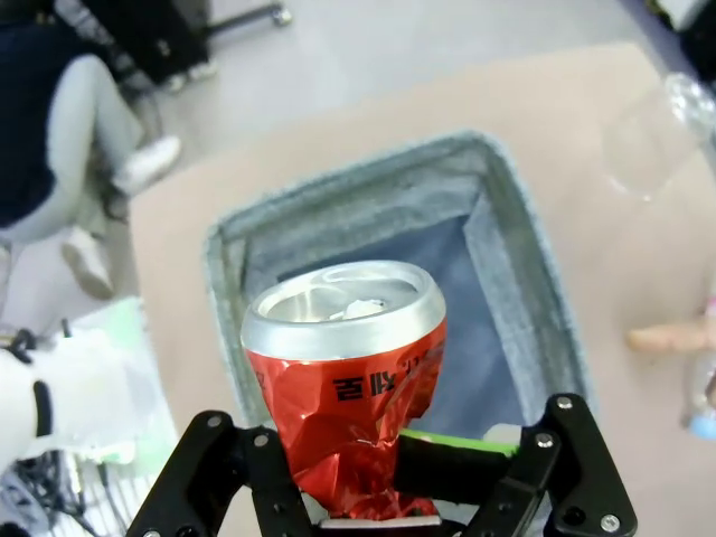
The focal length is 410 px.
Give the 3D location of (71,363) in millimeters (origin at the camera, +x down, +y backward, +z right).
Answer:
(94, -373, -318)

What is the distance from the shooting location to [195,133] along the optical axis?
55.51 inches

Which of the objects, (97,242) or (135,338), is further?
(97,242)

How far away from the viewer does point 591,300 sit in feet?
1.022

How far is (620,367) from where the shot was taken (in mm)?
299

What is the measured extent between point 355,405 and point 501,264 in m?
0.257

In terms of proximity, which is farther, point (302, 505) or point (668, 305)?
point (668, 305)

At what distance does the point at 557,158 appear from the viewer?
33.5cm

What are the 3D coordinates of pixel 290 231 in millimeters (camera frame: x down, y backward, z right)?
(-39, -330, -54)

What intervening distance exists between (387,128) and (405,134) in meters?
0.018

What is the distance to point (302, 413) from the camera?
0.085 metres

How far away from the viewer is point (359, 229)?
1.093 ft

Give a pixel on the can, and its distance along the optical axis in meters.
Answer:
(345,370), 0.081 meters

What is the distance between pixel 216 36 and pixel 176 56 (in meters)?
0.245

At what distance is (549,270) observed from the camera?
239mm

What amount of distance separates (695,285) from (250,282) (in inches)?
16.42

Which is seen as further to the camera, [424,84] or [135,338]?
[135,338]

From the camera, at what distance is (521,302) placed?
29.9cm
